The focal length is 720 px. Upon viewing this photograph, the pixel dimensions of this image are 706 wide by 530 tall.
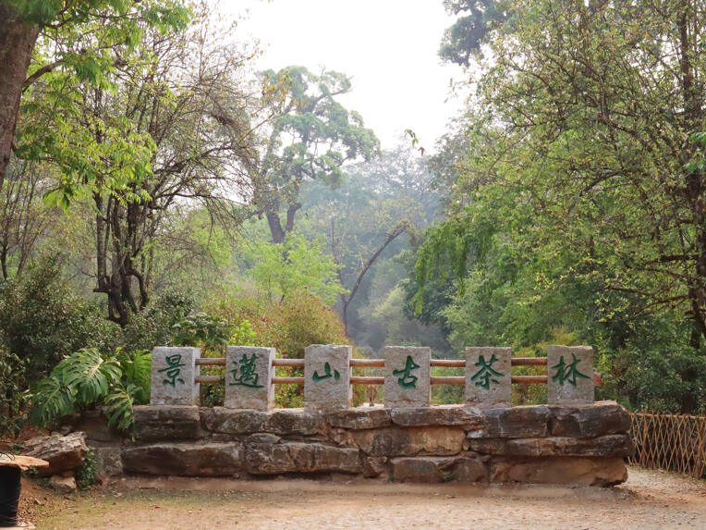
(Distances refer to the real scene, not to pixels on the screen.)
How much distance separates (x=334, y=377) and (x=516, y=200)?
4741mm

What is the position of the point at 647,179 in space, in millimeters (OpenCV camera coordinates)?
(3442, -994, 8386)

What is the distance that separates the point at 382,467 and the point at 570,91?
16.8 feet

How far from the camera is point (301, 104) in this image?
1352 cm

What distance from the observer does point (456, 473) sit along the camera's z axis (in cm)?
851

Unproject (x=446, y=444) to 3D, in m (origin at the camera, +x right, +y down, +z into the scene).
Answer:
(1.12, 2.14, 8.55)

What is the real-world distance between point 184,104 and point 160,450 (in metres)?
5.89

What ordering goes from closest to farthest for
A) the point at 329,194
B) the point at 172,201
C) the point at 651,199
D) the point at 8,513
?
1. the point at 8,513
2. the point at 651,199
3. the point at 172,201
4. the point at 329,194

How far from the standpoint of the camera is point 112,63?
28.6ft

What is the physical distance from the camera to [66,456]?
760 cm

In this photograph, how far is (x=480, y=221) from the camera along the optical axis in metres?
12.0

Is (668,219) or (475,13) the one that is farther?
(475,13)

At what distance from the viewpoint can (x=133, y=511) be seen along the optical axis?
719 centimetres

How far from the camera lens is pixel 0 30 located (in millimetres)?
7700

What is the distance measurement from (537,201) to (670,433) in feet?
16.0

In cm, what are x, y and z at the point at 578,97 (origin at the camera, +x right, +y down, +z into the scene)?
(273, -203, 872)

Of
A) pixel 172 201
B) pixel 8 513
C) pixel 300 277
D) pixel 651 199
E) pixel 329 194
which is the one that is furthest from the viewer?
pixel 329 194

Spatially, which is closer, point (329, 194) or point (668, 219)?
point (668, 219)

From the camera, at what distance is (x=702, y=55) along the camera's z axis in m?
8.10

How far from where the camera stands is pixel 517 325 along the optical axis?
51.4 ft

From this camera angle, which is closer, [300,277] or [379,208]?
[300,277]

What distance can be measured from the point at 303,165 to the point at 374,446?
27.8 meters

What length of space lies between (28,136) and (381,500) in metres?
5.95
